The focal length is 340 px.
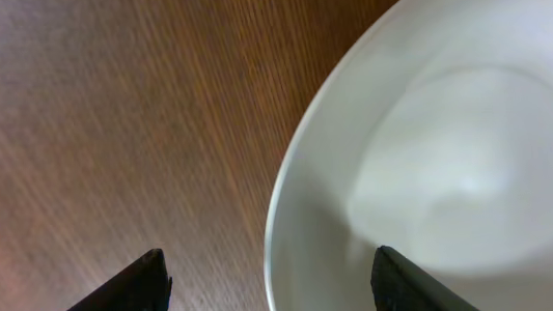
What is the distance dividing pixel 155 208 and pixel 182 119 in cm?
4.4

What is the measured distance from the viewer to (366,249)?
0.542 ft

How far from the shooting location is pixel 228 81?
140mm

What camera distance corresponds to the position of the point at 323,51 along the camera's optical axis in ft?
0.462

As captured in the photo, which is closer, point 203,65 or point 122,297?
point 122,297

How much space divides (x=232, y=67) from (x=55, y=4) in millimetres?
71

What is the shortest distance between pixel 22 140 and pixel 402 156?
0.165 meters

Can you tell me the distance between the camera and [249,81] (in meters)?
0.141

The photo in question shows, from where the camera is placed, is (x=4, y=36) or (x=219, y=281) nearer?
(x=4, y=36)

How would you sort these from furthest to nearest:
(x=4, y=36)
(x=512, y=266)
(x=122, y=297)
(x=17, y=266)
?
1. (x=512, y=266)
2. (x=17, y=266)
3. (x=4, y=36)
4. (x=122, y=297)

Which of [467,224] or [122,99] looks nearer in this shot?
[122,99]

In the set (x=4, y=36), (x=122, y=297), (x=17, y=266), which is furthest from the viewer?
(x=17, y=266)

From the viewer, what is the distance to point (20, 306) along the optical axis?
6.36 inches

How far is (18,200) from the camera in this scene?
0.146 meters

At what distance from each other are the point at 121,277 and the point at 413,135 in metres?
0.129

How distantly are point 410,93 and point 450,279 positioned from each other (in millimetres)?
104

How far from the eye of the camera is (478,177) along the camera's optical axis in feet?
0.535

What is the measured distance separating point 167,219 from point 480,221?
15.5 centimetres

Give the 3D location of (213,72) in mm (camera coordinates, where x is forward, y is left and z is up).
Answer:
(138, 26, 35)

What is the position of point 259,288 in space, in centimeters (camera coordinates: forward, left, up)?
(17.4, 0.9, -6.8)

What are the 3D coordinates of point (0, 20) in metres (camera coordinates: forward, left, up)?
(0.124, 0.104, 0.051)

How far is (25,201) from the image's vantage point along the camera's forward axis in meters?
0.146

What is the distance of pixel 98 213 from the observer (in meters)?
0.151
